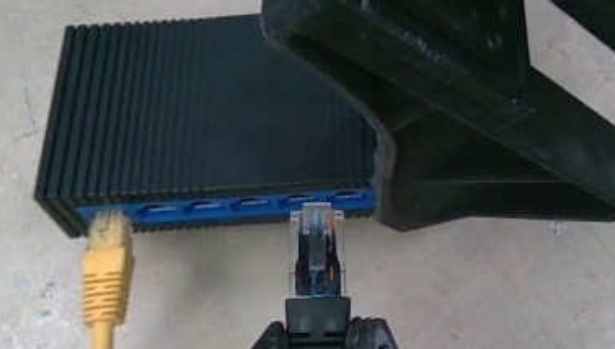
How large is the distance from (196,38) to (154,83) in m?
0.021

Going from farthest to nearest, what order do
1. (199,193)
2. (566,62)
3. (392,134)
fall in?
1. (566,62)
2. (199,193)
3. (392,134)

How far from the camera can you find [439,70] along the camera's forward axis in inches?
4.59

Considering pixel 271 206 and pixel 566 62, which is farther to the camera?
pixel 566 62

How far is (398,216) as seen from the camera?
20.3 cm

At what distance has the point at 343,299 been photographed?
0.462 ft

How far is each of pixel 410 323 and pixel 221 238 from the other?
3.00 inches

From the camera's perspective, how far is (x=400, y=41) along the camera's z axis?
11.1cm

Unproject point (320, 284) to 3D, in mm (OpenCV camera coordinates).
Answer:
(3, 23, 143)

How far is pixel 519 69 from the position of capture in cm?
12.7

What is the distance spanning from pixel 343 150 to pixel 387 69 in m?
0.095

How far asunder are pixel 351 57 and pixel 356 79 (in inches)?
0.56

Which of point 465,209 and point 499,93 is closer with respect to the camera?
point 499,93

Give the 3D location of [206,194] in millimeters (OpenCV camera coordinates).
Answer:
(-29, 6, 212)

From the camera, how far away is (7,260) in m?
0.265

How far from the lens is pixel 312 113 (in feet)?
0.717

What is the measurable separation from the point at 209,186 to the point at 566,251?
0.134 metres

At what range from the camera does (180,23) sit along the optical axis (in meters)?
0.242

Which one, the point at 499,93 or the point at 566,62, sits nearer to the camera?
the point at 499,93

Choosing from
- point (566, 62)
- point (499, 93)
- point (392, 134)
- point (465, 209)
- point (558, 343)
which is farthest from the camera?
point (566, 62)

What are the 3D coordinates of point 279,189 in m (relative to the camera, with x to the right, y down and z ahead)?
(-0.008, 0.005, 0.210)

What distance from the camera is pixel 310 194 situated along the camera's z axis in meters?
0.212

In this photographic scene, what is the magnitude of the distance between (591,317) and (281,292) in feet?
0.372
